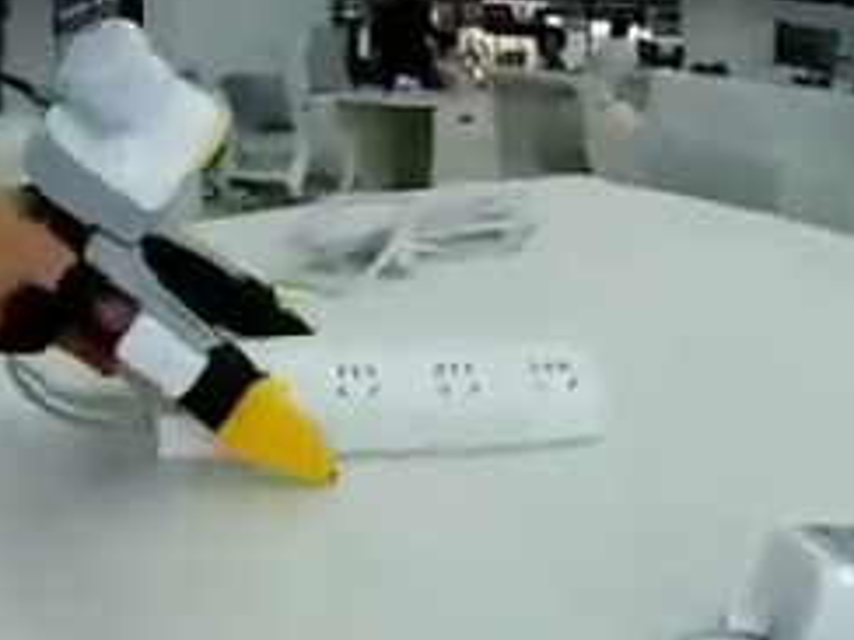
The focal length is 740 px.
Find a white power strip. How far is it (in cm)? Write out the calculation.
Location: (386, 400)
Opposite edges: (425, 347), (425, 449)
Size in pixels = 449 − 347 = 102 px
Physical size ≈ 4.8 cm
Distance from the camera = focal length × physical size / size in pixels = 740 × 4.8 / 102 = 34.8 cm
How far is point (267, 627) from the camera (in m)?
0.219
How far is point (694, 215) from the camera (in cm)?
89.4
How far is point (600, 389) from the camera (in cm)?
33.7
